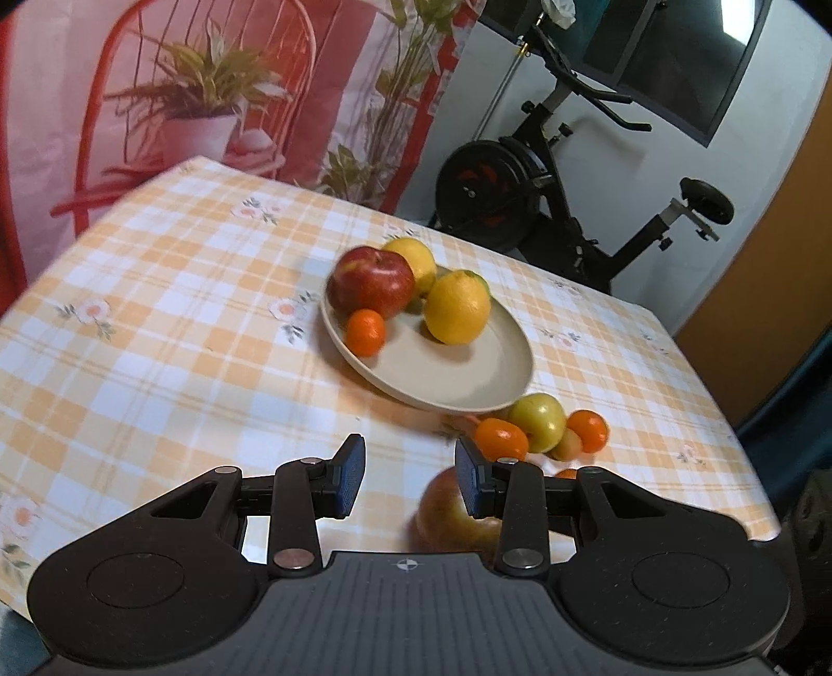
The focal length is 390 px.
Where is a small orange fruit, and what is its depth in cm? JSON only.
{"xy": [365, 325], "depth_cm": 28.0}
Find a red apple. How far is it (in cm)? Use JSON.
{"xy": [371, 277], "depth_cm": 28.9}
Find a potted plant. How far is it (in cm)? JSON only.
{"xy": [206, 90], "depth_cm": 43.2}
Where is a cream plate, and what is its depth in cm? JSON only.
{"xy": [481, 376], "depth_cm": 33.6}
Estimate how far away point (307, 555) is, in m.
0.063
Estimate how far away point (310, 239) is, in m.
0.408
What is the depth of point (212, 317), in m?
0.278
